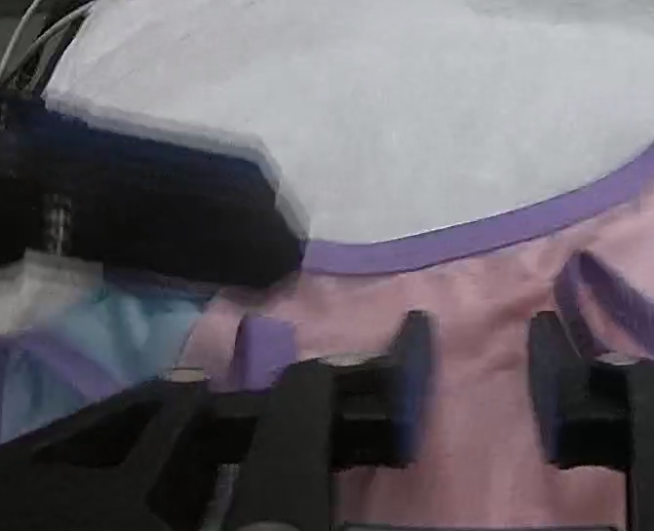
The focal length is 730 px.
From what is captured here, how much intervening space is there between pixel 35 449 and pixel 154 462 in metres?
0.015

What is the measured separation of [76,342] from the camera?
0.176 m

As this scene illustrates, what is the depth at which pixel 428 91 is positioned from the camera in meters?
0.258

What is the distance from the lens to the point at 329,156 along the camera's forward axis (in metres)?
0.235

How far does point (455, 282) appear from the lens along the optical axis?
7.56 inches

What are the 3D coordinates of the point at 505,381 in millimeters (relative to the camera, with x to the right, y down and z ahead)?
(41, 28, 167)

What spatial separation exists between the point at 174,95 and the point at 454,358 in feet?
0.491

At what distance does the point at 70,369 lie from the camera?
5.96 inches

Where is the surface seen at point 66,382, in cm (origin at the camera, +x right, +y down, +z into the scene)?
(-5.7, 2.6, 14.9)

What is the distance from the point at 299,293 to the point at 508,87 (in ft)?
0.396

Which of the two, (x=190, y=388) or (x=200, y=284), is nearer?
(x=190, y=388)

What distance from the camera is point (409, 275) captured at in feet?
0.640

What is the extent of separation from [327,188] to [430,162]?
0.035 m

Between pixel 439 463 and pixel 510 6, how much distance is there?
0.217 meters

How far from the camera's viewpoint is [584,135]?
0.769ft

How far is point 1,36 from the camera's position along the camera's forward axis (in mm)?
1820

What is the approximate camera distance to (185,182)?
148 millimetres

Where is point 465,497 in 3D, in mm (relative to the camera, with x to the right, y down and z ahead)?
(27, 49, 146)

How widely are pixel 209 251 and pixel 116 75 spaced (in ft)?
0.495

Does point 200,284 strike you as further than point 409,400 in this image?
Yes
